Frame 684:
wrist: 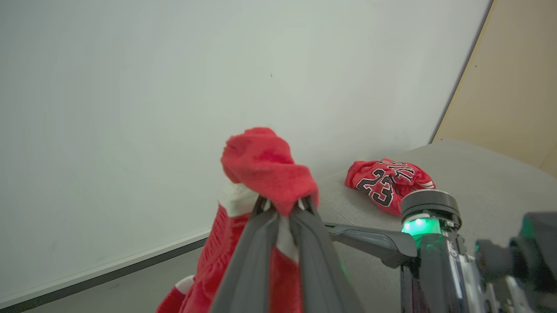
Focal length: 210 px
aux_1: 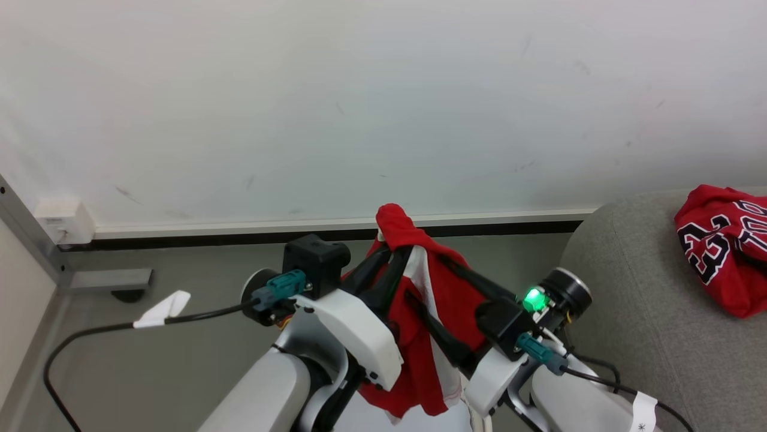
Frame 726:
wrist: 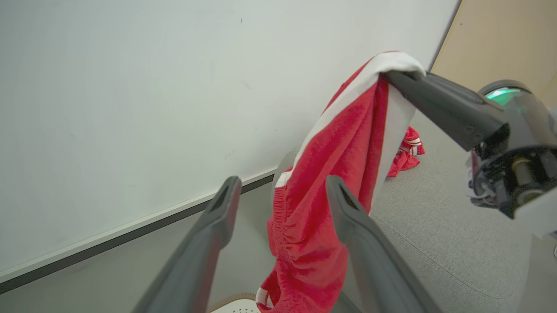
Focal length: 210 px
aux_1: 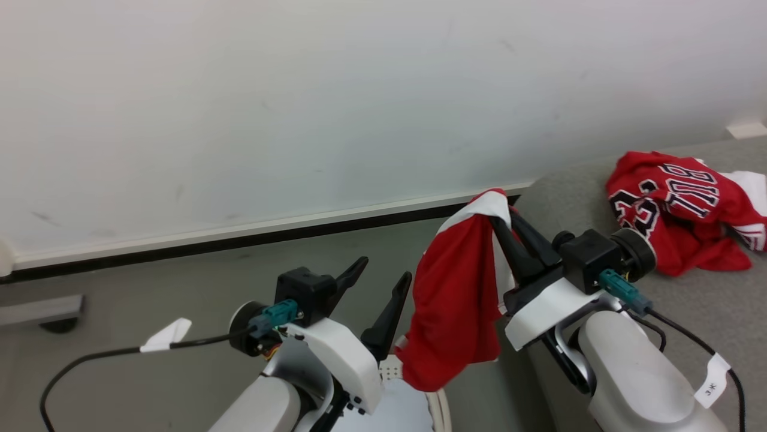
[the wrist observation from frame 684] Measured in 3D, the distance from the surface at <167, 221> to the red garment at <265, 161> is 700 mm.
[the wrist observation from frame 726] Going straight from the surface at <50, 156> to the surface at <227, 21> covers 502 mm.
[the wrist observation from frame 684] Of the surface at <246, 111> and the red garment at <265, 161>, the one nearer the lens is the red garment at <265, 161>.
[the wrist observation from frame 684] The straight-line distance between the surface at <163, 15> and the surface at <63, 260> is 675 mm.
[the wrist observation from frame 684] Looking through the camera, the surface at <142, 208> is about 603 mm away.
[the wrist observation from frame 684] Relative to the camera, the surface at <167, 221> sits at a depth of 667 mm.
